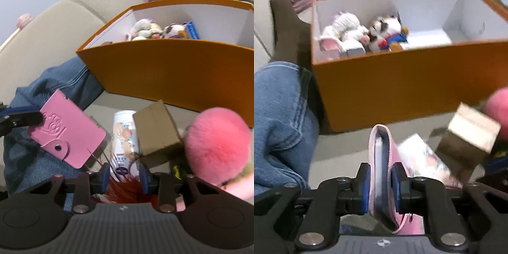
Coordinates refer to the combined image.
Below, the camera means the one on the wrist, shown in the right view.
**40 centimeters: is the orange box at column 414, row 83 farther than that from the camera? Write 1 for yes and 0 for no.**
0

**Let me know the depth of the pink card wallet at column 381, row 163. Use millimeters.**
133 millimeters, roughly.

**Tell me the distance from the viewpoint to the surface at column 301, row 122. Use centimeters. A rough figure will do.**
Around 26 centimeters.

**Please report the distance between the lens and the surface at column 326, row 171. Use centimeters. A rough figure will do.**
Roughly 30 centimeters.

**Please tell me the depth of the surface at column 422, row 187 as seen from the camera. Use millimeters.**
I'd say 100 millimeters.

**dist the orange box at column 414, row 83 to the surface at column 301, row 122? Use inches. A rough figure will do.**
My estimate is 5 inches.

